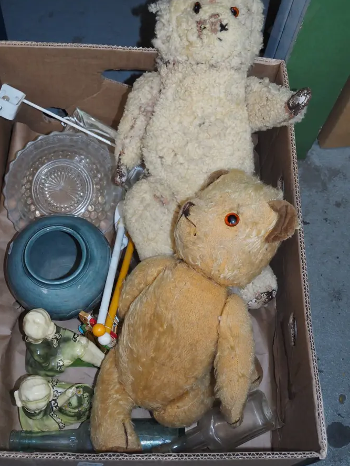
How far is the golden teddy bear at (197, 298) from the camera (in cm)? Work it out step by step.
Opposite edges: (217, 172), (138, 450)
Physical span ≈ 37.1 cm
Span in the image = √((217 − 138)² + (450 − 172)²) = 289 px
Focal length ≈ 650 px
Distance = focal length × physical span / span in the image = 650 × 37.1 / 289 = 83.4 cm
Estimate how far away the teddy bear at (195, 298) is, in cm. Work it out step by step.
Opposite edges: (217, 172), (138, 451)
Physical span ≈ 37.2 cm
Span in the image = √((217 − 138)² + (451 − 172)²) = 290 px
Distance = focal length × physical span / span in the image = 650 × 37.2 / 290 = 83.4 cm
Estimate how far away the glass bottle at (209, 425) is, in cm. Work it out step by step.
Opposite edges: (153, 452), (265, 396)
Physical span ≈ 16.4 cm
Span in the image = √((265 − 153)² + (452 − 396)²) = 125 px
Distance = focal length × physical span / span in the image = 650 × 16.4 / 125 = 85.3 cm
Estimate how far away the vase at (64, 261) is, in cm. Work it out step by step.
Opposite edges: (4, 264), (109, 264)
Physical span ≈ 14.8 cm
Span in the image = 109 − 4 = 105 px
Distance = focal length × physical span / span in the image = 650 × 14.8 / 105 = 91.6 cm
